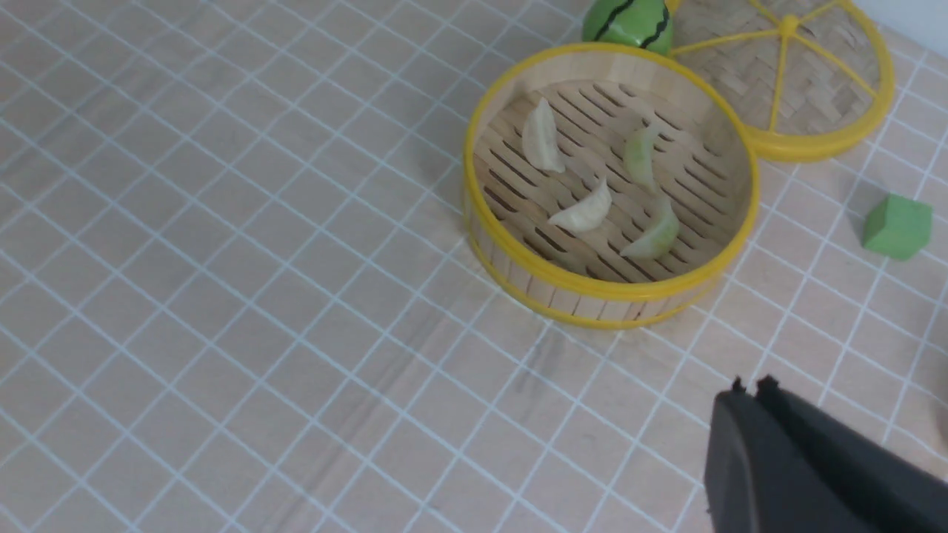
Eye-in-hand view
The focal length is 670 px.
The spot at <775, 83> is 30 millimeters above the work surface.
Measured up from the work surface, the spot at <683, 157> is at 28 millimeters.
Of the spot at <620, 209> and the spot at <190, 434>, the spot at <620, 209> is higher.
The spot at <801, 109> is 23 millimeters above the work surface.
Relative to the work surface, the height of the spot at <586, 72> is 42 millimeters.
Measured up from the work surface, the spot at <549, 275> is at 61 millimeters.
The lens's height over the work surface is 477 millimeters.
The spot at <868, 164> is 0 millimeters above the work surface.
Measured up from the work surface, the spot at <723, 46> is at 34 millimeters.
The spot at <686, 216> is 33 millimeters above the work surface.
